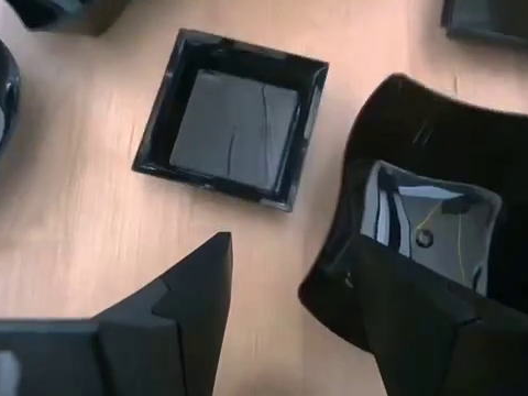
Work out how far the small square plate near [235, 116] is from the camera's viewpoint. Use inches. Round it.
roughly 6 in
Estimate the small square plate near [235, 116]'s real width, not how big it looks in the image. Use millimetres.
roughly 63 mm
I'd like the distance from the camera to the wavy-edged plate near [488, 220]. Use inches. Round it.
roughly 5 in
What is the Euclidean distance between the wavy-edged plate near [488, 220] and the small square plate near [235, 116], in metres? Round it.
roughly 0.11 m
